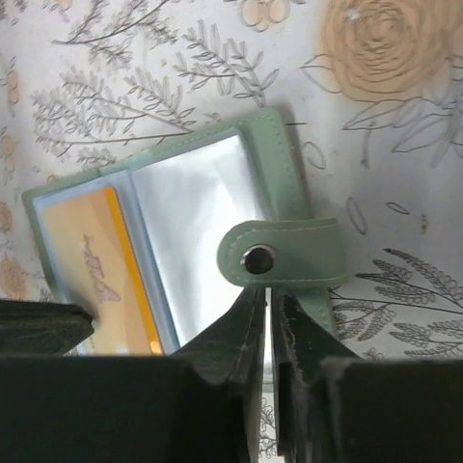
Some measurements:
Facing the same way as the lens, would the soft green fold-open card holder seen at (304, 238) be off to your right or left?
Right
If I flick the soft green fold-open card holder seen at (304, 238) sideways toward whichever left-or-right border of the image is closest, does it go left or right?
Right
